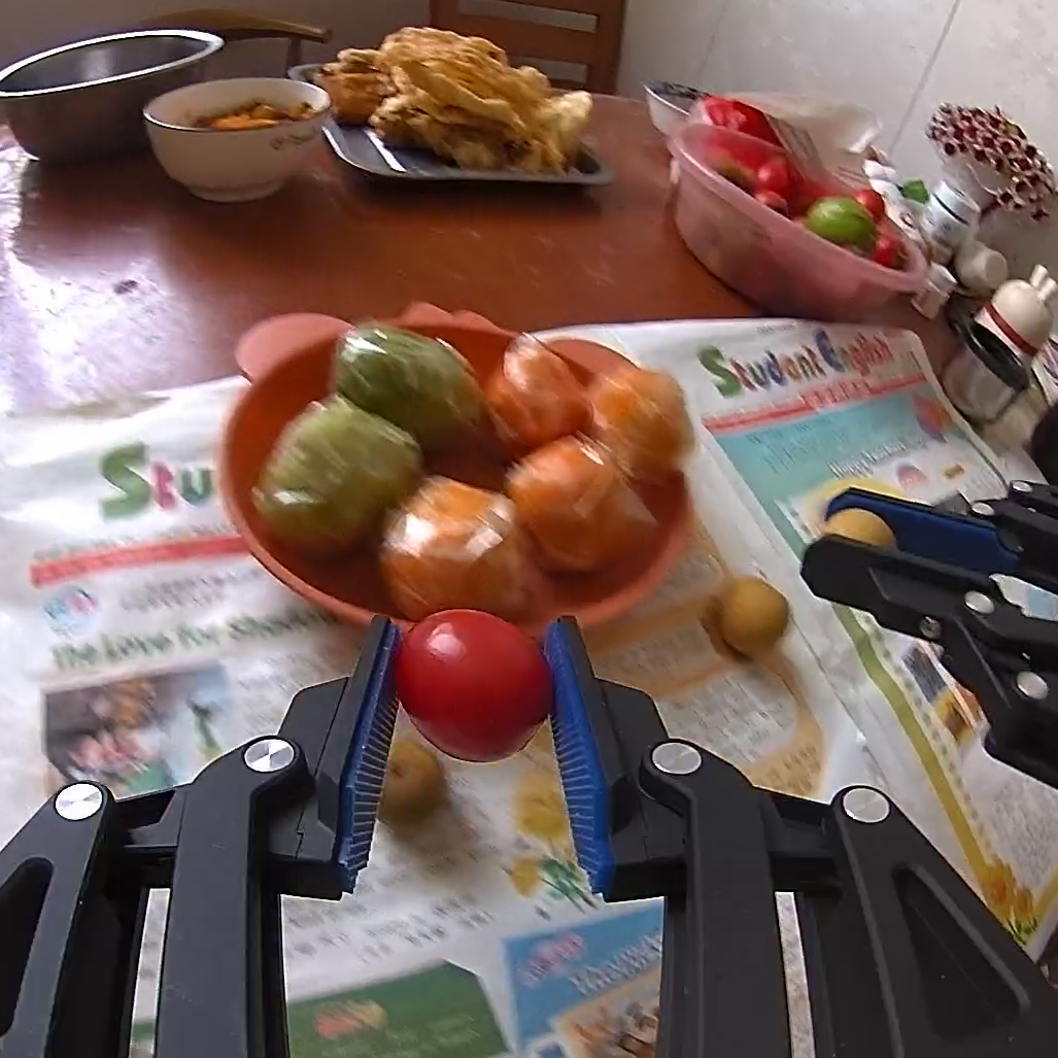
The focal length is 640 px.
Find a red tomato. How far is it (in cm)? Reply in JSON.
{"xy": [472, 682], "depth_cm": 10.4}
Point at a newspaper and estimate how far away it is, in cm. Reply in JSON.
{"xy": [14, 599], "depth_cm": 16.4}
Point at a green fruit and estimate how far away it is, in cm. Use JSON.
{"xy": [844, 222], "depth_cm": 32.8}
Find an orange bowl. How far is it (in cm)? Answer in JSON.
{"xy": [346, 584], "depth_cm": 17.8}
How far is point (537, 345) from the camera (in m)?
0.224
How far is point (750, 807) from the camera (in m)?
0.067
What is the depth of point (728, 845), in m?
0.062
